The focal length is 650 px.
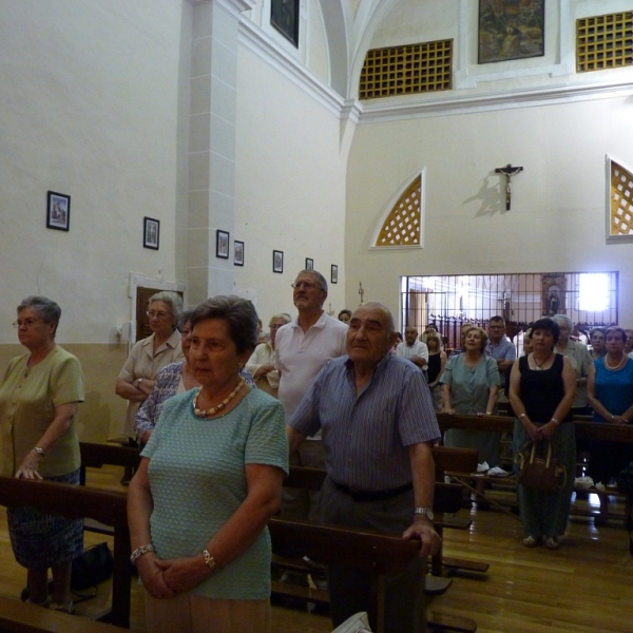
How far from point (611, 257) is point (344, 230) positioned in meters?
4.33

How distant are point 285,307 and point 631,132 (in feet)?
19.1

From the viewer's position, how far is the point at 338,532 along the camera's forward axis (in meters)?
1.96

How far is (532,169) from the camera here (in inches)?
406

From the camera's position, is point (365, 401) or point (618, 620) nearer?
point (365, 401)

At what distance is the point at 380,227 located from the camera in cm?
1124

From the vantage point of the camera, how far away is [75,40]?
19.9ft

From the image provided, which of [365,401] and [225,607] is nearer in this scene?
[225,607]

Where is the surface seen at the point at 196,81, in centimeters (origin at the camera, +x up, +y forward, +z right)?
(274, 761, -140)

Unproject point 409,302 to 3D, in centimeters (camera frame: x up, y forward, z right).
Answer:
(25, 1161, 166)

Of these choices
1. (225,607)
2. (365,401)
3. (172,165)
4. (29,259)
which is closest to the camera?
(225,607)

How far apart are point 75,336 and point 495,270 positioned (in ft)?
22.3

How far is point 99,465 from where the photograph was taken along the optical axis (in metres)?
3.42

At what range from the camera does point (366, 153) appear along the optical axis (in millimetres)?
11414

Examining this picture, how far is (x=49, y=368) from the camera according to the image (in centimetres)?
284

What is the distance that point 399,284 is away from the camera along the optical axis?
11.0 metres

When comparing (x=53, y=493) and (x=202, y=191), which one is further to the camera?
(x=202, y=191)

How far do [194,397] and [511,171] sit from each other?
31.5ft

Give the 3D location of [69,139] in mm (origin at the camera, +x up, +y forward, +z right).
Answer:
(1635, 6027, -2289)

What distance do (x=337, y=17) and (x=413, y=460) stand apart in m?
10.3

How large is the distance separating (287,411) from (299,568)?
0.80 meters

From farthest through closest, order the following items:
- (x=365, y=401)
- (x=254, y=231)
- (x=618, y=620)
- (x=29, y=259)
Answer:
(x=254, y=231) → (x=29, y=259) → (x=618, y=620) → (x=365, y=401)

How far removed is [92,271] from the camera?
6.28 metres
